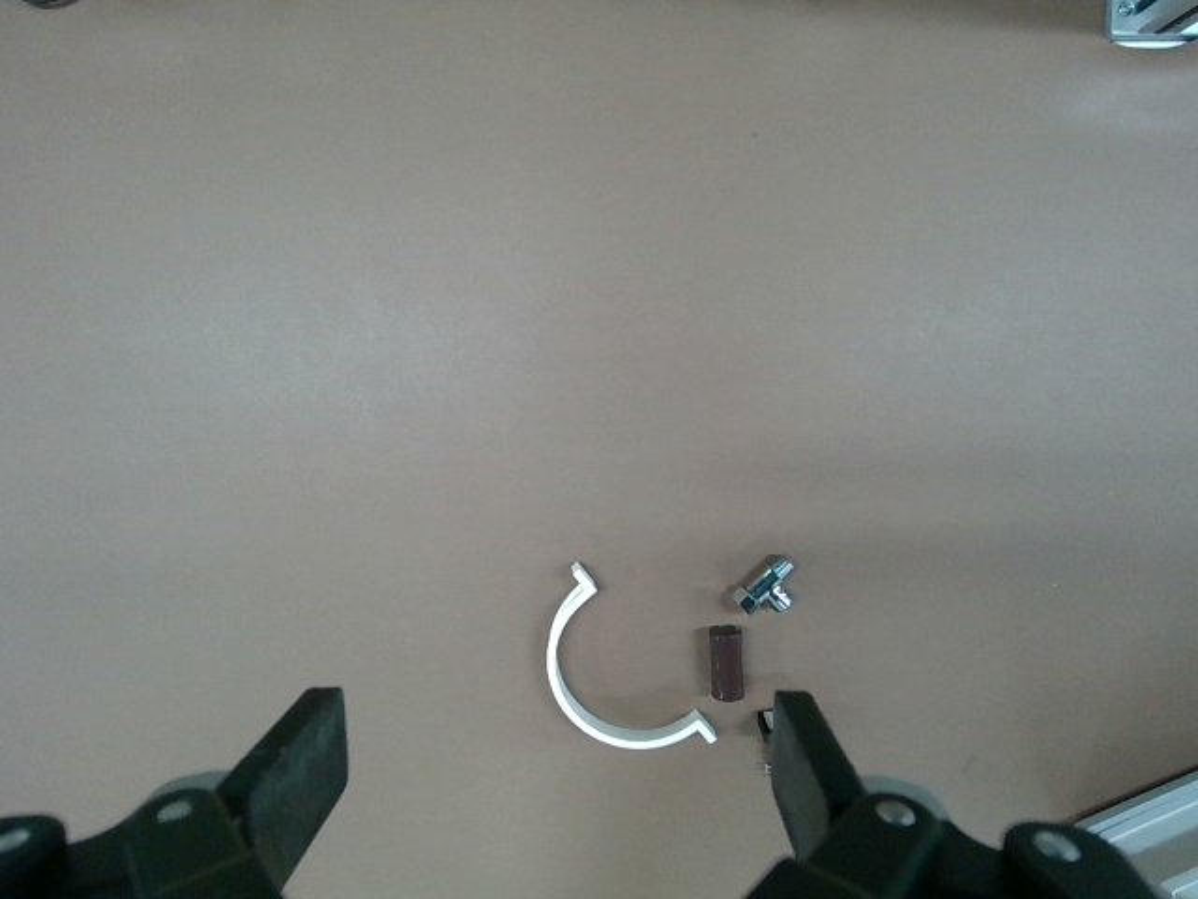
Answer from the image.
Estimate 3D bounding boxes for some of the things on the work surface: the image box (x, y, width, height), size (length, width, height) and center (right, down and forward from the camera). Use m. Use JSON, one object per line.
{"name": "dark brown cylinder", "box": [709, 626, 36, 76], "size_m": [0.062, 0.026, 0.022], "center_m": [0.114, 0.190, 0.647]}

